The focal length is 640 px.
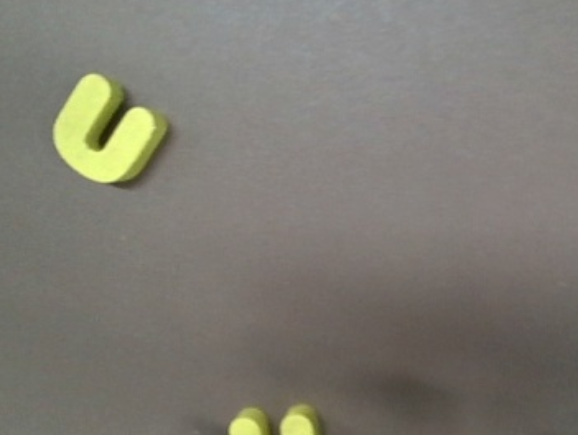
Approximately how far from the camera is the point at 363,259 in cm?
17.0

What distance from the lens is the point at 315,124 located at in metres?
0.170

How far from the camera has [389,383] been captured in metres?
0.172

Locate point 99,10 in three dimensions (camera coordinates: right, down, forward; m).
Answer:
(-0.050, -0.055, 0.180)

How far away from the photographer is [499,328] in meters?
0.163

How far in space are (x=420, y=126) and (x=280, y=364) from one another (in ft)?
0.248

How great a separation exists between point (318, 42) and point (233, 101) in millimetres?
28

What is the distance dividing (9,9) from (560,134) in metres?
0.152

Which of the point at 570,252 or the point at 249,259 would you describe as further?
the point at 249,259

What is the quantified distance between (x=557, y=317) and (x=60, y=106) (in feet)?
0.480

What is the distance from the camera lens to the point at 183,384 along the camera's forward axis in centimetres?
18.6

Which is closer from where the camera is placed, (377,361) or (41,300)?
(377,361)

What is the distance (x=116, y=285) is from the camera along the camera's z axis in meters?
0.187

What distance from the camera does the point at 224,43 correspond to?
6.84 inches

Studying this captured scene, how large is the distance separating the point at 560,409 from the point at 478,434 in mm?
23

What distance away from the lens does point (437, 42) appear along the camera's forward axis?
0.161 metres

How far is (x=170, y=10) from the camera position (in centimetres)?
17.6

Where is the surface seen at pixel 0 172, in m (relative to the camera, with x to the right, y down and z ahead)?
(-0.079, -0.012, 0.191)

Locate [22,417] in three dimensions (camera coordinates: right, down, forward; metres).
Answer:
(-0.077, 0.059, 0.198)

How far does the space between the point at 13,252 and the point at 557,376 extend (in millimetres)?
155

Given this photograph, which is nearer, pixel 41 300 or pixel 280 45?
pixel 280 45
